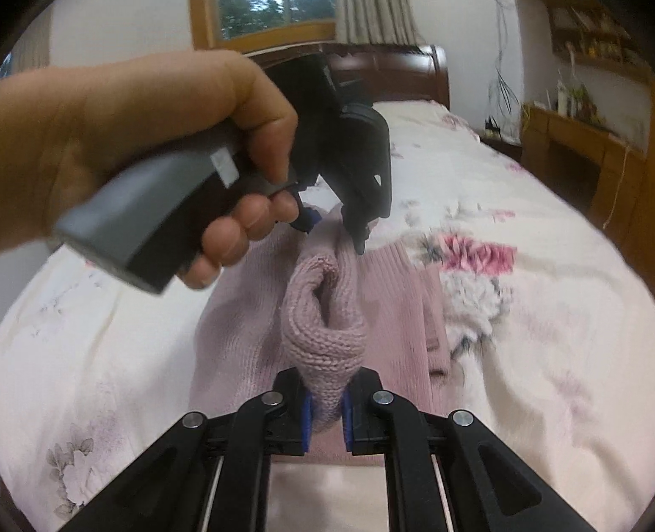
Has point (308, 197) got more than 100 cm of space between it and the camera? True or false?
false
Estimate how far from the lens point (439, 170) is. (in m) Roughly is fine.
The camera is 0.58 m from point (439, 170).
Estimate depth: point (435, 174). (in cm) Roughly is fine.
About 56 cm from the camera.
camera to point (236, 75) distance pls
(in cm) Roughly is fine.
Roughly 7 cm from the viewpoint.
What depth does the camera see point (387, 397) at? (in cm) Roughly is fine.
It's 8 cm away.
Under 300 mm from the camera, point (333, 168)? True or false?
true
